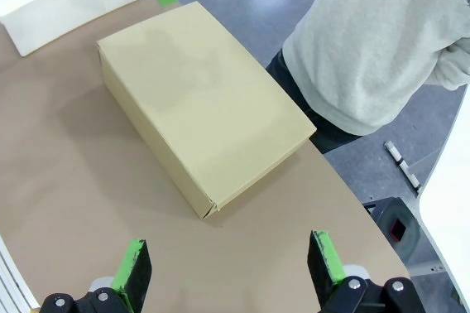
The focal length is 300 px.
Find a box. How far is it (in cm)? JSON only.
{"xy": [215, 118], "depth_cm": 44.1}
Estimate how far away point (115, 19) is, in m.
0.651
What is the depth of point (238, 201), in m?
0.521
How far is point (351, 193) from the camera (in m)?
0.560
